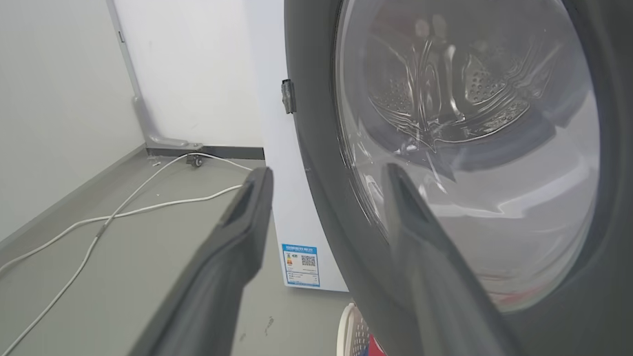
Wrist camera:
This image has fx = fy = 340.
Query: Are the camera and the spot at pixel (x=140, y=47) separated by more than 50 cm? Write 1 for yes and 0 for no.
Result: 1
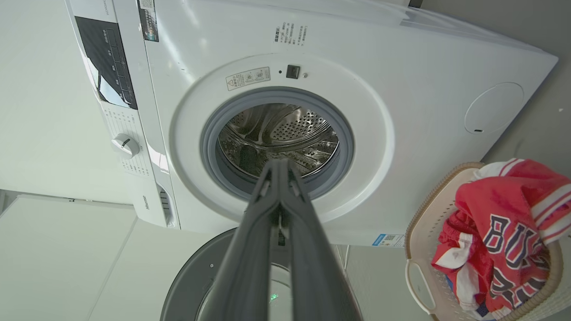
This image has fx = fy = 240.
Query: Are the camera and the spot at pixel (x=39, y=126) separated by more than 50 cm? Write 1 for yes and 0 for no.
Result: 1
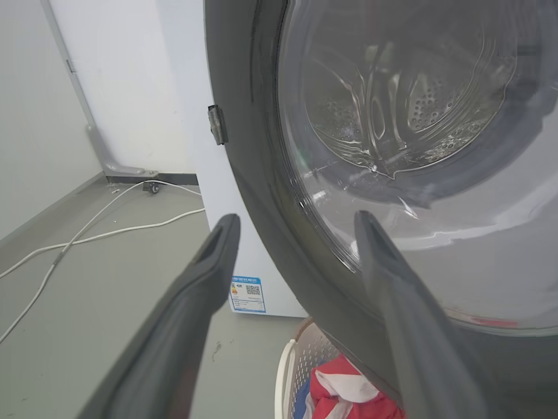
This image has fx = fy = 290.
Query: Are the camera and the spot at pixel (x=349, y=387) separated by more than 20 cm? Write 1 for yes and 0 for no.
Result: 1
